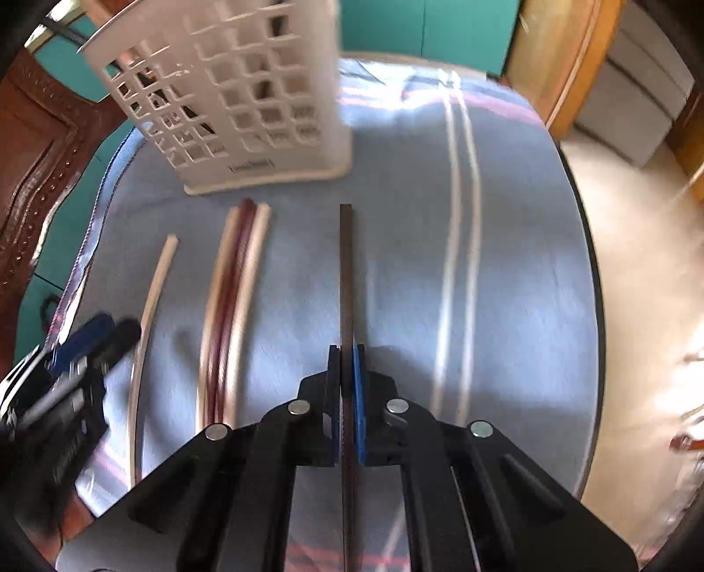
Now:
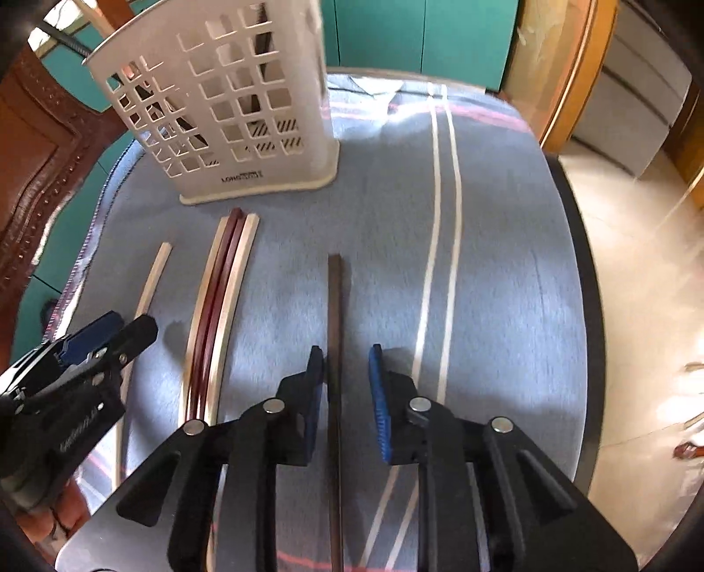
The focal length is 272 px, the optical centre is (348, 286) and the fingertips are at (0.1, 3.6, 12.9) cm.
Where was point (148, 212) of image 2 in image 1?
[151, 204]
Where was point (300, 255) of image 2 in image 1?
[317, 249]
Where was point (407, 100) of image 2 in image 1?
[418, 87]
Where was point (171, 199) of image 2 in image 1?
[176, 190]
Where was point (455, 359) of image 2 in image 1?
[477, 355]
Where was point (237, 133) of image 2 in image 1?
[248, 121]
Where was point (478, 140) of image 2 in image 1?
[494, 132]
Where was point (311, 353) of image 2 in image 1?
[330, 353]
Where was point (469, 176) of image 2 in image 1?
[486, 170]
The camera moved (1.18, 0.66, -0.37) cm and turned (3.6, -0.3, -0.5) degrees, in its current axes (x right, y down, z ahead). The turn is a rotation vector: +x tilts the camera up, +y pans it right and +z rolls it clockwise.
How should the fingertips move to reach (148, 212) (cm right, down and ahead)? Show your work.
Same point in image 1: (151, 204)
Lens distortion: too large to triangulate
Estimated depth ≈ 18.5 cm
Right of the camera ≈ -17.6 cm
Down from the camera ≈ -6.5 cm
From the fingertips = (right, down, depth) - fingertips = (-17.6, -6.5, 18.5) - (0.1, 3.6, 12.9) = (-17.7, -10.1, 5.6) cm
Would closing now pinch that exact spot? no
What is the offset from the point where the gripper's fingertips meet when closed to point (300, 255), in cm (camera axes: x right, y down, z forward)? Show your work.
Same point in image 1: (317, 249)
Lens distortion: small
Corrected for the turn = (317, 249) rotated by (-3.6, 0.3, 0.5) degrees = (319, 266)
Disparity in x = 319 - 300 = 19 px
Pixels from centre = 319 - 348 = -29 px
Depth = (focal length × move right - pixels from centre × move ahead) / disparity = (272 × 1.18 - (-29) × (-0.37)) / 19 = (320.96 - 10.73) / 19 = 310.23 / 19 = 16.3 cm
Right of the camera = (x - centre x) × depth / focal length = (300 - 348) × 16.3 / 272 = -2.9 cm
Down from the camera = (y - centre y) × depth / focal length = (255 - 286) × 16.3 / 272 = -1.9 cm
From the fingertips = (right, down, depth) - fingertips = (-2.9, -1.9, 16.3) - (0.1, 3.6, 12.9) = (-3.0, -5.5, 3.4) cm
Would closing now pinch that exact spot? no
